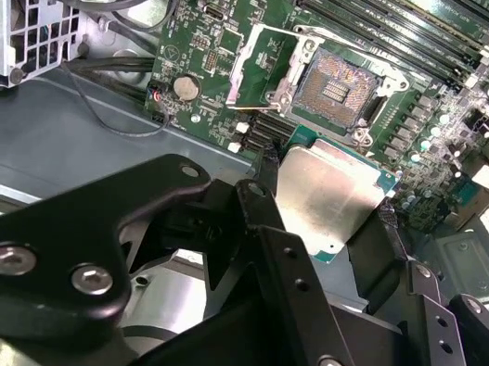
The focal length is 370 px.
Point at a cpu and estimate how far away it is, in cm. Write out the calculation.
Position in the image: (324, 192)
Opposite edges: (287, 152), (362, 223)
Size in the image = √((362 - 287)² + (223 - 152)²) = 103 px
Real size ≈ 4.1 cm
Distance from the camera = focal length × real size / size in the image = 370 × 4.1 / 103 = 14.7 cm
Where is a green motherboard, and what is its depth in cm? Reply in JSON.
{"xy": [199, 43], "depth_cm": 28.6}
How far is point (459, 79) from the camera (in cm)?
28.7
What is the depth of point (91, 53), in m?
0.310
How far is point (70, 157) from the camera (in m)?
0.245
